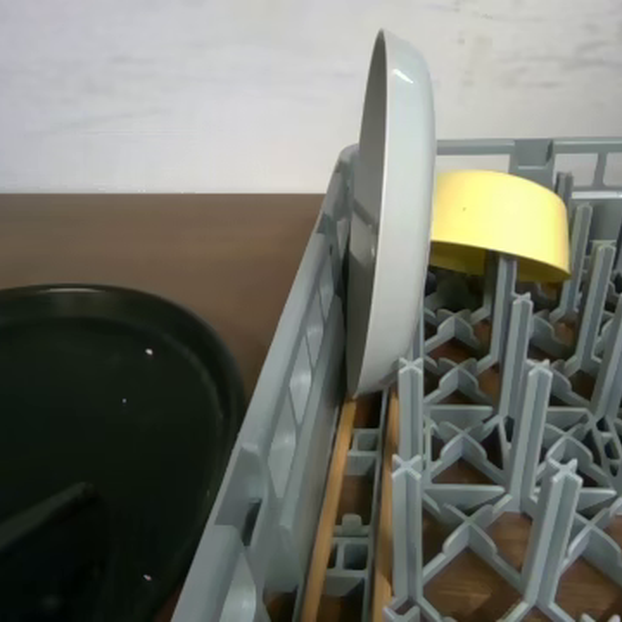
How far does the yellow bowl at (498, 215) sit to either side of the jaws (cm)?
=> 6.4 cm right
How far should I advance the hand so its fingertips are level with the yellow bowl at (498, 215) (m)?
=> 0.224 m
